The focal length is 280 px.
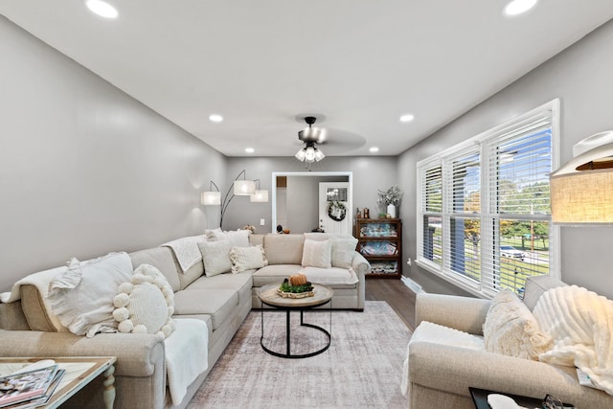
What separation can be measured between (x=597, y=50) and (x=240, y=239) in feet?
13.5

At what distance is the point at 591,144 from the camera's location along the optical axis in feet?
5.31

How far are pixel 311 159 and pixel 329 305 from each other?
76.4 inches

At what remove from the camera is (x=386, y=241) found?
5.68 m

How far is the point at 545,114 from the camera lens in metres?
2.09

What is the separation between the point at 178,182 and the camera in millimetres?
3768

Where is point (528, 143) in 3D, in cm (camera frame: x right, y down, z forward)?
(184, -51, 232)

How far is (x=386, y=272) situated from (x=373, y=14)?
485 centimetres

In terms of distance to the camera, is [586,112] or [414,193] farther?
[414,193]

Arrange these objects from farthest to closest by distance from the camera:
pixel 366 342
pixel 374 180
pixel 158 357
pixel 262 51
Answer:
pixel 374 180 → pixel 366 342 → pixel 262 51 → pixel 158 357

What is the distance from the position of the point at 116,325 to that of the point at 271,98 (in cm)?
225

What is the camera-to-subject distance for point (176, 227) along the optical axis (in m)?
3.72

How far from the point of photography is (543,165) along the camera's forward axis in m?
2.16

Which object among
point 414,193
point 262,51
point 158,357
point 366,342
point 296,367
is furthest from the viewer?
point 414,193

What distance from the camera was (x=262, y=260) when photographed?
424 centimetres

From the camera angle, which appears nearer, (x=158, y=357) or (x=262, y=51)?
(x=158, y=357)

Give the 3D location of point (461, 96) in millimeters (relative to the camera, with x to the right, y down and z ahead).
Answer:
(1520, -1064, 2754)

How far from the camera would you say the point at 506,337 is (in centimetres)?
150

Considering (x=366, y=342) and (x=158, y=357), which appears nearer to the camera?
(x=158, y=357)

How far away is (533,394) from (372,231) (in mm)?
4458

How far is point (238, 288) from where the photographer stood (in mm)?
3117

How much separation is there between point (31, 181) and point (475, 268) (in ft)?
13.0

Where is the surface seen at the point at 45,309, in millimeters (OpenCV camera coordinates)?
(-1511, 610, 1622)
